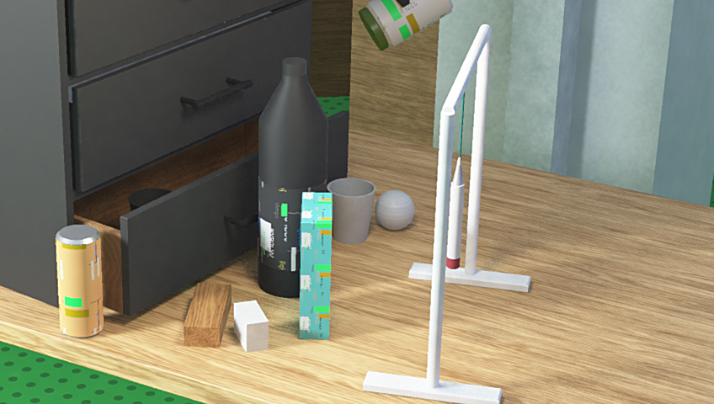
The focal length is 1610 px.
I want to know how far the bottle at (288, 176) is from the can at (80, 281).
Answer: ~0.29m
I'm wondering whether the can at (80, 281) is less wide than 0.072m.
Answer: yep
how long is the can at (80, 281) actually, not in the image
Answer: ~0.14m
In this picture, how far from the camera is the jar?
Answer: ~2.48m
